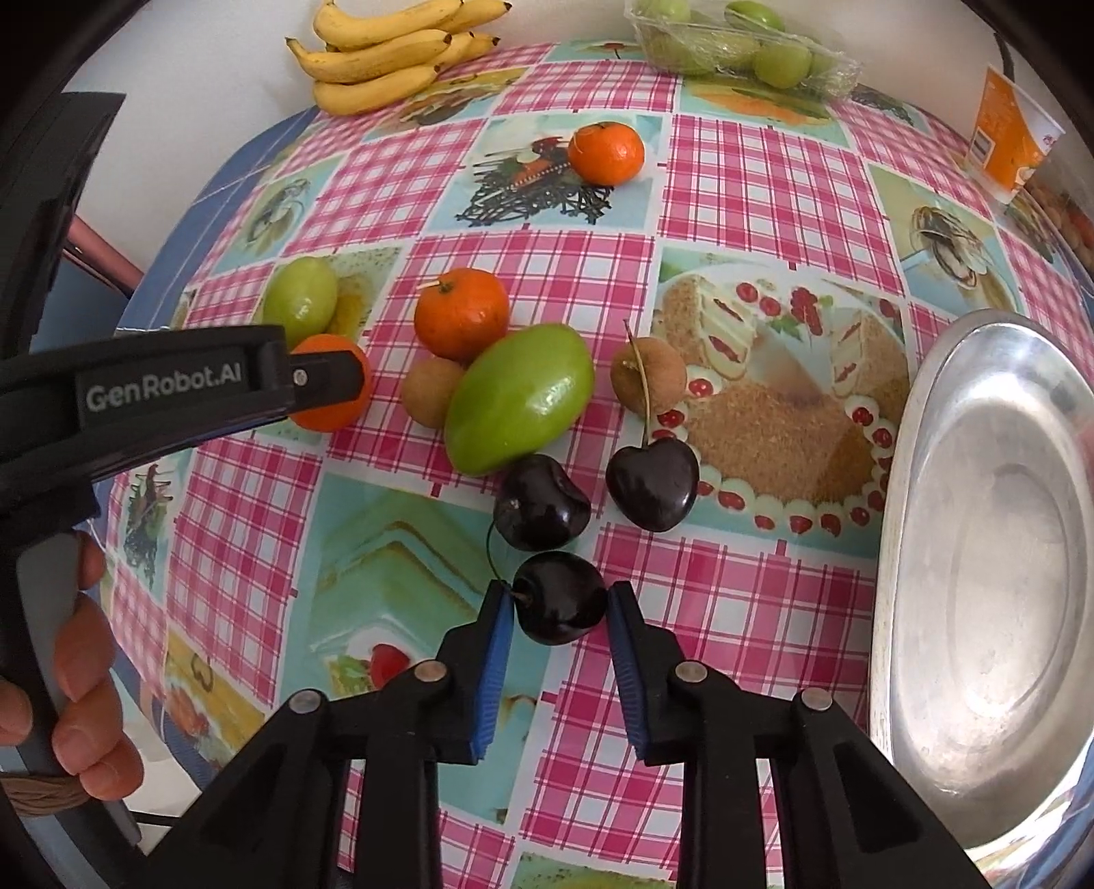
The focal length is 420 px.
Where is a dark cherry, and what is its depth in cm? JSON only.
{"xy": [541, 511], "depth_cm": 12.0}
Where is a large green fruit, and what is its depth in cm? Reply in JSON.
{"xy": [522, 393], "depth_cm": 11.7}
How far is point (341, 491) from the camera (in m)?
0.16
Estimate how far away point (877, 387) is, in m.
0.12
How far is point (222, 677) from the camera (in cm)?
15.0
